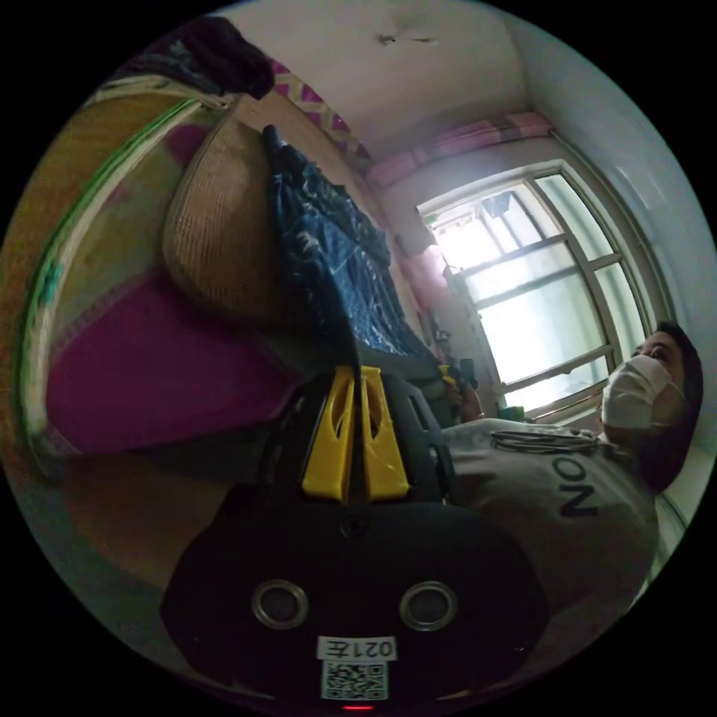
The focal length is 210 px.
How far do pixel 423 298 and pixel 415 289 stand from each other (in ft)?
0.26

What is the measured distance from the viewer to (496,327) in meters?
1.61

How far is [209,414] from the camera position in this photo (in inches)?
5.51

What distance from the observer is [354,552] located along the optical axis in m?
0.04

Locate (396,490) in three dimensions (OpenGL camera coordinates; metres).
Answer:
(0.010, -0.040, -0.060)

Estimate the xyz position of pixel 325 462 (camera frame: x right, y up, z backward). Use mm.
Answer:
(-14, -34, -68)

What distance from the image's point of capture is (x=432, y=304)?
135.1cm

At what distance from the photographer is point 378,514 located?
0.05m

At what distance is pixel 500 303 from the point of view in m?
1.59

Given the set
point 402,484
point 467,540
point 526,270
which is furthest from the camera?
point 526,270

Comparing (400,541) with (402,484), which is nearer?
(400,541)

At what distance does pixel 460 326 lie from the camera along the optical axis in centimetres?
158.3

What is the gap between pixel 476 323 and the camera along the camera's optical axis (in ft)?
5.19

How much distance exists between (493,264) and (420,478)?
213.0 centimetres

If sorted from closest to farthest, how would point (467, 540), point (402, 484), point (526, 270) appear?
1. point (467, 540)
2. point (402, 484)
3. point (526, 270)

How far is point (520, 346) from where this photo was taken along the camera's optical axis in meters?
1.54

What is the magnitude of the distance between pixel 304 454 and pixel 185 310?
0.17 meters

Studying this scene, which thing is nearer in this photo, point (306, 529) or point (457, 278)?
point (306, 529)

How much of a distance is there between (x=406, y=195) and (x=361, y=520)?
7.868 ft

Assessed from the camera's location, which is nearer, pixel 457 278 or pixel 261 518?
pixel 261 518

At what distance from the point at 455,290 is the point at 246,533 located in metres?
1.84

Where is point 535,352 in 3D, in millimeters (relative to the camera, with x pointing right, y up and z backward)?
(1510, 110, -1488)

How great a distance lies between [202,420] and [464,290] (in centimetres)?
183.7
